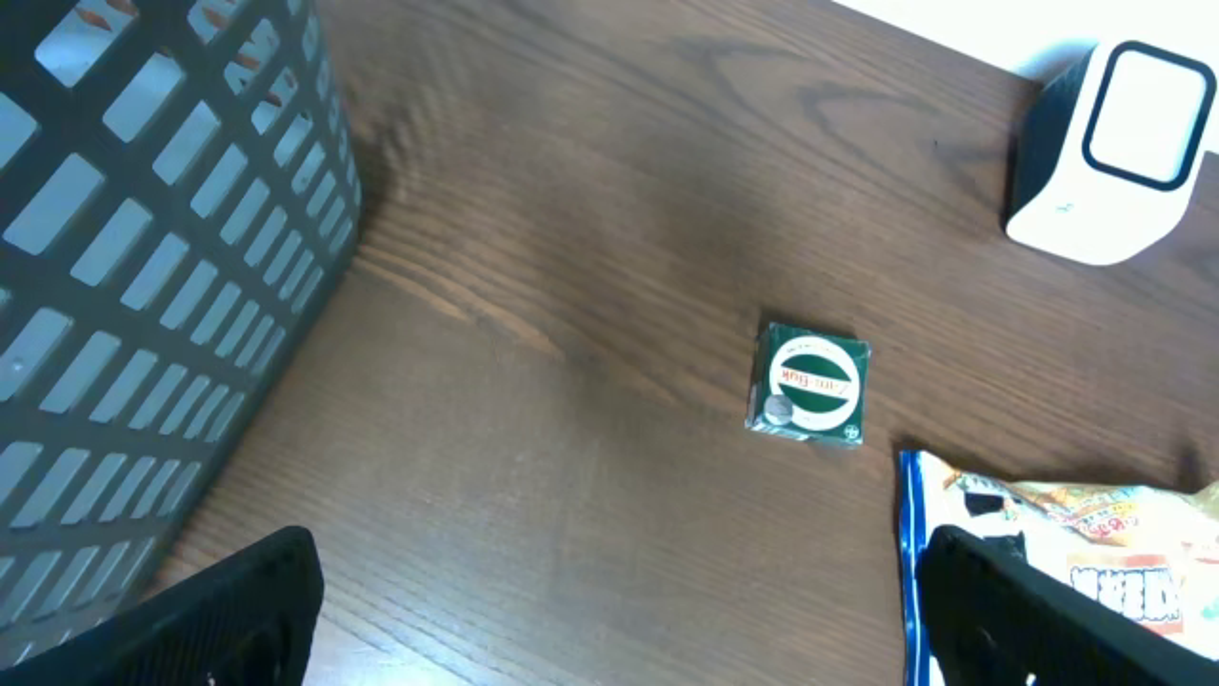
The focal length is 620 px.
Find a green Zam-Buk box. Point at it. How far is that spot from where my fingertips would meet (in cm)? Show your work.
Where the fingertips would meet: pixel (607, 563), depth ≈ 9.5 cm
Green Zam-Buk box: pixel (810, 364), depth ≈ 36.6 cm
Ahead = object depth - fingertip depth = 36.6 - 9.5 = 27.1 cm
Right of the fingertips ≈ 11.7 cm
Down from the fingertips ≈ -2.2 cm
Total distance = √(ahead² + right² + down²) = √(27.1² + 11.7² + (-2.2)²) = 29.6 cm
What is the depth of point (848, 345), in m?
0.374
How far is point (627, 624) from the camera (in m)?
0.341
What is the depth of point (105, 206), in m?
0.165
